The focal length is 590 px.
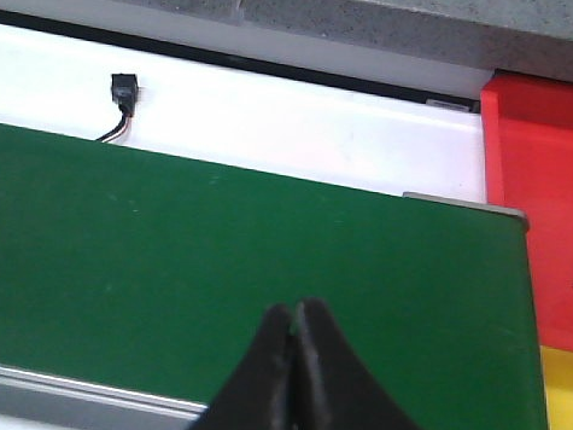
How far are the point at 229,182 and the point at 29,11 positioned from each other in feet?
1.03

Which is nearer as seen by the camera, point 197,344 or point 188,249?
point 197,344

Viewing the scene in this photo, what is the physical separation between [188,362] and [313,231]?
4.05 inches

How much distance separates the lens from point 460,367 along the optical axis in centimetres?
30.5

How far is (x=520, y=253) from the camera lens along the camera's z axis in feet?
1.15

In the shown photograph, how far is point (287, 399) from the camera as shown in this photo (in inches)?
3.36

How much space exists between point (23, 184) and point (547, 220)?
37.1cm

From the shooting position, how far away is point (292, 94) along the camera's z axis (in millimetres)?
521

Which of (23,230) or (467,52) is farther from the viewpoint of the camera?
(467,52)

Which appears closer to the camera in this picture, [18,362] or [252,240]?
[18,362]

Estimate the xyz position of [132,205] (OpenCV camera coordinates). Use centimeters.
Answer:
(-9.0, -0.5, 34.7)

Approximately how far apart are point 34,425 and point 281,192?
0.19 metres

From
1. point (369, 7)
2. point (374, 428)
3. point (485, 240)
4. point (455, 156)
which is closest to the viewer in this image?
point (374, 428)

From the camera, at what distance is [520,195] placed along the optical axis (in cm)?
47.1

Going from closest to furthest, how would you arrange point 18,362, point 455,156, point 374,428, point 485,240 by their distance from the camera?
point 374,428 → point 18,362 → point 485,240 → point 455,156

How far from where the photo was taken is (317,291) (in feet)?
1.06

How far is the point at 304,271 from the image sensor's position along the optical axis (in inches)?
13.02

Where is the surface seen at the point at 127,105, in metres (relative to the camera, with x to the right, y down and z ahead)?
(-0.131, -0.090, 0.486)

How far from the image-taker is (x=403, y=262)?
0.34 m

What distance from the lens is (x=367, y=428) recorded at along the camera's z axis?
0.239 ft

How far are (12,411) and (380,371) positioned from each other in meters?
0.20

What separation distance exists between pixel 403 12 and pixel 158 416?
335 mm

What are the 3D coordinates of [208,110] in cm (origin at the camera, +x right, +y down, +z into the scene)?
(-6.6, -8.8, 50.0)
